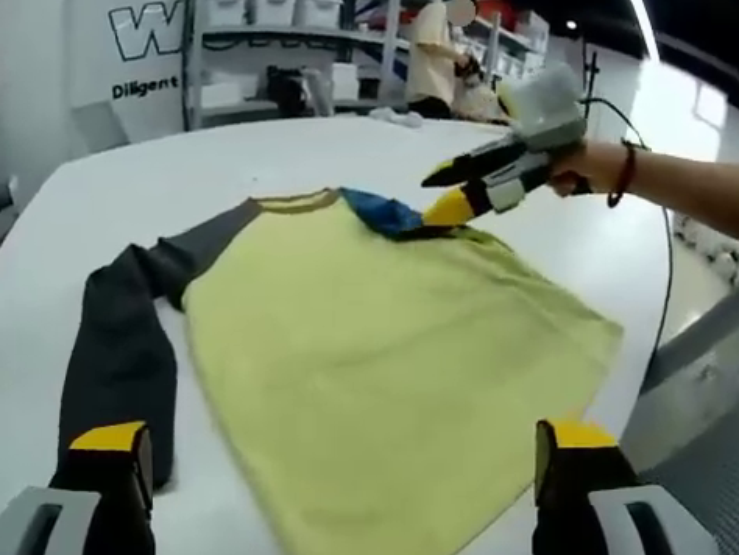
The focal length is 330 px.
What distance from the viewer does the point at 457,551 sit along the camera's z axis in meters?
0.124

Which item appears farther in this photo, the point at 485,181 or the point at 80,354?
the point at 485,181

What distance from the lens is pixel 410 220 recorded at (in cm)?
39.4

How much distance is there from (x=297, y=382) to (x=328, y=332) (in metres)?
0.052

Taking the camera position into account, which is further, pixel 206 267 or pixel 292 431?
pixel 206 267

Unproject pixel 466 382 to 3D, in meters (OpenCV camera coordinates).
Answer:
(0.070, 0.074, 0.221)

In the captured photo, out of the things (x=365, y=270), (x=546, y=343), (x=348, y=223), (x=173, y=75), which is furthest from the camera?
(x=173, y=75)

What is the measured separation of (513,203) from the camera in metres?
0.280

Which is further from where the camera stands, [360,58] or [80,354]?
[360,58]

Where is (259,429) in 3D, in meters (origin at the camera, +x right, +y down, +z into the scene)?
(-0.063, 0.090, 0.172)

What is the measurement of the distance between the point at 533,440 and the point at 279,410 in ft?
0.553

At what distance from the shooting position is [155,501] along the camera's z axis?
0.397ft

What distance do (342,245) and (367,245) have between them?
0.089 ft

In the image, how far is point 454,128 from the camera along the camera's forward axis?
1.317 meters

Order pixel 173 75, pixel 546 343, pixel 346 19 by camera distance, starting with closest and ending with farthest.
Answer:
pixel 546 343, pixel 173 75, pixel 346 19

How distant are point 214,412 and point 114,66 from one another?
8.740 feet

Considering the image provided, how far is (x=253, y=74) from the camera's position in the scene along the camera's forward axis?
2.194 metres

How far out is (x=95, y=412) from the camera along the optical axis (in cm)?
14.9

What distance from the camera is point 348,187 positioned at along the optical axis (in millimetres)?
513

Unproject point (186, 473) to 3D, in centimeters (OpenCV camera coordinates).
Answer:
(-10.1, 11.1, 14.1)

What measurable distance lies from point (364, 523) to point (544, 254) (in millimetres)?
399

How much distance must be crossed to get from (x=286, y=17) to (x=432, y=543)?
2440mm

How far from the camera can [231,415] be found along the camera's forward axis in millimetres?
176
